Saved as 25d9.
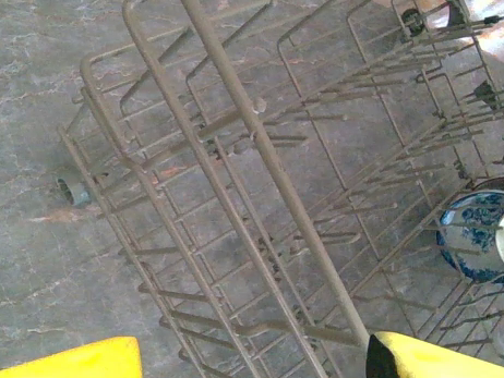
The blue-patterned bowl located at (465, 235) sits 21 in from the camera.
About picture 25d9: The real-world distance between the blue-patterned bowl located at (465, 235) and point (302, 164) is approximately 9 in.
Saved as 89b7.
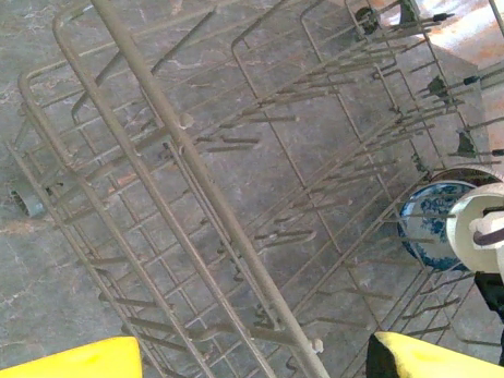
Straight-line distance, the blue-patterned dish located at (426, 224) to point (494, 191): 6 in.
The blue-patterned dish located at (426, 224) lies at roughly 21 in from the camera.
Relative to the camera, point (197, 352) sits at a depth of 9 in.
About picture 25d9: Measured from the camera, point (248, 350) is 15 in away.
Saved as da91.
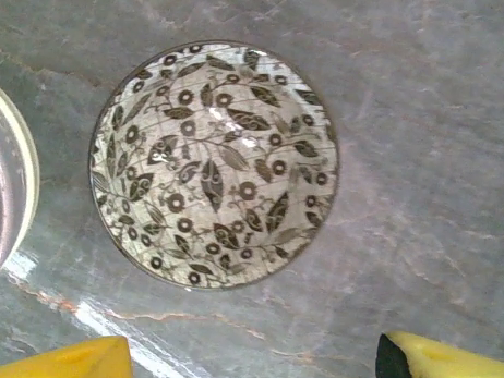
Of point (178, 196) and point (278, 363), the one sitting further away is point (278, 363).
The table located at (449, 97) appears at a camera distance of 11 in.
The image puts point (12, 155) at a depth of 6 in.
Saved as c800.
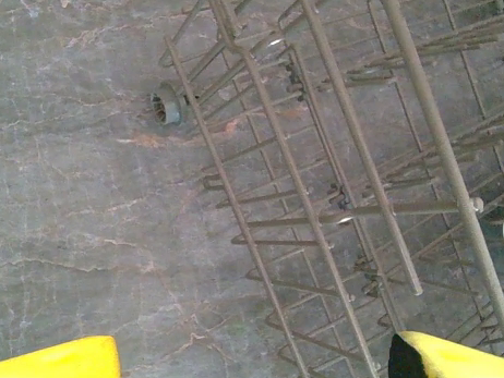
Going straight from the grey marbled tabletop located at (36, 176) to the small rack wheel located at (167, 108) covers 4 in.
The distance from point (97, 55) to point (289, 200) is 8 in.
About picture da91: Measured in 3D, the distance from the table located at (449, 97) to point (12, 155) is 10 in.
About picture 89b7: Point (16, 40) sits 13 in from the camera.
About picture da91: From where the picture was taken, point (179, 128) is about 9 in away.
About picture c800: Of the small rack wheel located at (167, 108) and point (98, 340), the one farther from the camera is the small rack wheel located at (167, 108).
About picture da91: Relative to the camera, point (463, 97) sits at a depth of 11 in.
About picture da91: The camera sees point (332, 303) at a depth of 12 in.
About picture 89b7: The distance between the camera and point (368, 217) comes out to 21 in.
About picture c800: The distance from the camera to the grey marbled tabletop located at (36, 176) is 12 in.
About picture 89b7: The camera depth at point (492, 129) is 32 in.
